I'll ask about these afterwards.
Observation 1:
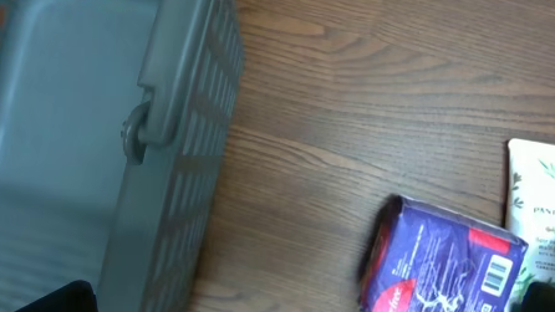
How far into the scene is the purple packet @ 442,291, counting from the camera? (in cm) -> 33.7 centimetres.
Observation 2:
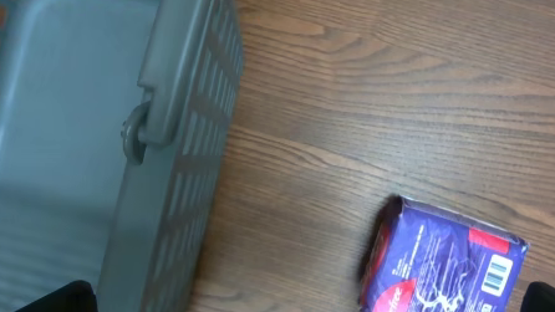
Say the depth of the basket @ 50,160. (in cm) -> 42.9 centimetres.
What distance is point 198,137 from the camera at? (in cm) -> 26.7 centimetres.
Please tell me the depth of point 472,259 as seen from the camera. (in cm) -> 33.6 centimetres.
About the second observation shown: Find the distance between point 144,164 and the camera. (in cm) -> 19.1 centimetres.
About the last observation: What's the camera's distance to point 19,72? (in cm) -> 43.5 centimetres.
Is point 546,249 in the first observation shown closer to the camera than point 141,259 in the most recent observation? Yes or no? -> No.
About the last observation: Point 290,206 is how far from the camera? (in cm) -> 41.0 centimetres.
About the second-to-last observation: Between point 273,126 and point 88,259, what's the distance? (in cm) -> 23.3 centimetres.
